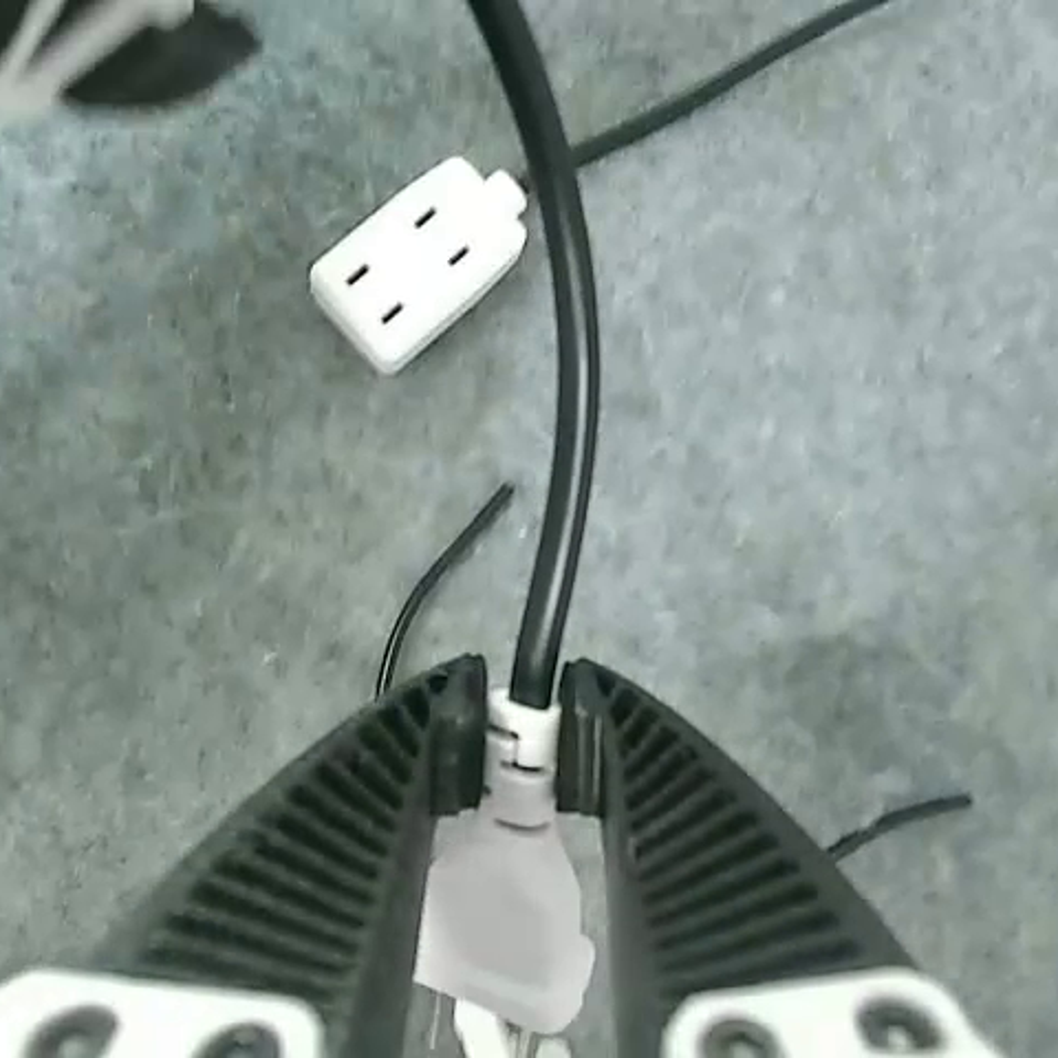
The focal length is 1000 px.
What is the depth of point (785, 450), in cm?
28.5
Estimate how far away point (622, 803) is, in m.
0.10
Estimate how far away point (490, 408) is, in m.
0.27
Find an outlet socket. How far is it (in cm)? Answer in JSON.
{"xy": [415, 261], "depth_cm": 25.5}
